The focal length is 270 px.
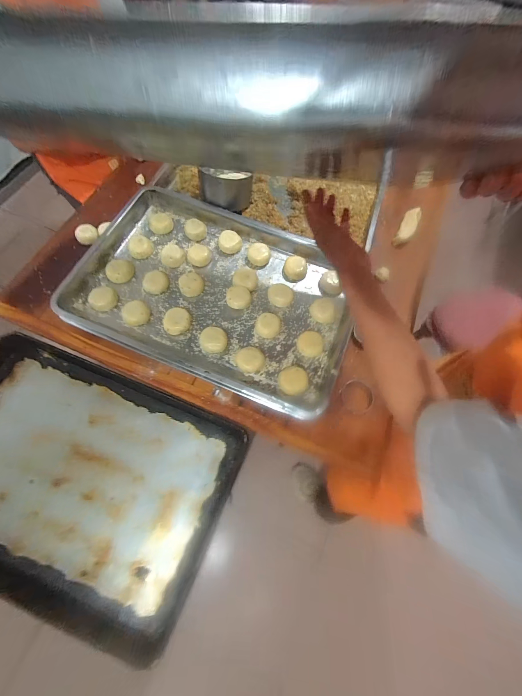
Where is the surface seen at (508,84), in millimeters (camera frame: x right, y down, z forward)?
(127, -135, 140)

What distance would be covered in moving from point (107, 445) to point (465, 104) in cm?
71.8

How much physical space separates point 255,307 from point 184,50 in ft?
1.62

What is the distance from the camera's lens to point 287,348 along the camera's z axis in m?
0.59

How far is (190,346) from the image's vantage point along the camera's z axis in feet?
1.91

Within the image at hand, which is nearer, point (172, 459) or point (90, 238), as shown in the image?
point (172, 459)

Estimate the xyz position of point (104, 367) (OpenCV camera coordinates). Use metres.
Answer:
(-0.353, 0.043, 0.613)

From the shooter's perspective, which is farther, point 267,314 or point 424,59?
point 267,314

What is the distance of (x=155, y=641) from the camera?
476mm

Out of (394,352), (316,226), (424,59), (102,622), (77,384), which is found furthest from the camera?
(77,384)

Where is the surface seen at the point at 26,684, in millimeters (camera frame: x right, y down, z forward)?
(-926, 1325, 1075)

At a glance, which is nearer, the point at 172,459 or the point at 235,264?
the point at 172,459

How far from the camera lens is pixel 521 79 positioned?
5.42 inches

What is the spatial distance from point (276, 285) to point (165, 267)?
0.27 meters

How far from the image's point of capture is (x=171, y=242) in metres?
0.69

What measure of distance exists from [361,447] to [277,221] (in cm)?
61.2

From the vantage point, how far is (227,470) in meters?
0.59

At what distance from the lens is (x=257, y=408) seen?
574mm

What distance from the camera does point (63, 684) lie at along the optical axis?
44.63 inches

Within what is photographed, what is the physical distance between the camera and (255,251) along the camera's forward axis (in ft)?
2.17

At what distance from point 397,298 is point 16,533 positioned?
3.385ft

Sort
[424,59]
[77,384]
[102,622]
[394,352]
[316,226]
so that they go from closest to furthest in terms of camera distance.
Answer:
[424,59] < [394,352] < [316,226] < [102,622] < [77,384]

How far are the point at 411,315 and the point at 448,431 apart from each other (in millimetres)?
621
